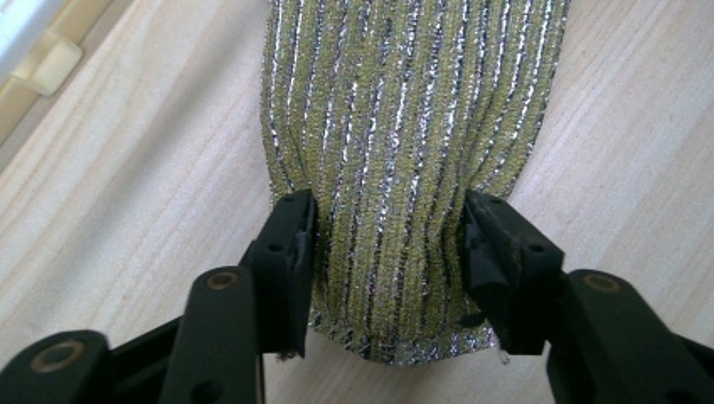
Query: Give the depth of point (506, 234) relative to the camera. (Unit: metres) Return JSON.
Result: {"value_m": 0.07}
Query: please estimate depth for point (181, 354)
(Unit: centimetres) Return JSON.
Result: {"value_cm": 5}
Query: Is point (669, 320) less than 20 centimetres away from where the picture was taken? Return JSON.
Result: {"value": true}
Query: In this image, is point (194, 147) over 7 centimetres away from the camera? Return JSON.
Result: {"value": true}
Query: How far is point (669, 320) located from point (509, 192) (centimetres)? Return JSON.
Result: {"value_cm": 7}
